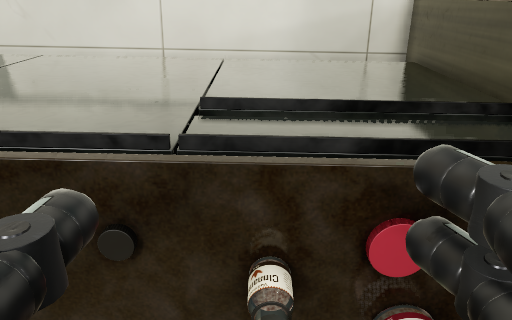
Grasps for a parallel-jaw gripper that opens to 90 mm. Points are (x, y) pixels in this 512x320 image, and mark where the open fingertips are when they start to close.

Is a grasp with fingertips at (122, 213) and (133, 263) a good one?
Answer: Yes

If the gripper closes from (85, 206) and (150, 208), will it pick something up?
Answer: No

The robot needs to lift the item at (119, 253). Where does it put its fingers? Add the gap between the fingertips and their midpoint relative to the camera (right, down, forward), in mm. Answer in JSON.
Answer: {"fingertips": [[92, 227], [144, 252]], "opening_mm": 61, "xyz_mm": [-147, 86, 461]}

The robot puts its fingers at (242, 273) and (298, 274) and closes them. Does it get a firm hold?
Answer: Yes

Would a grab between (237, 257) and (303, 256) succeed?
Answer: No

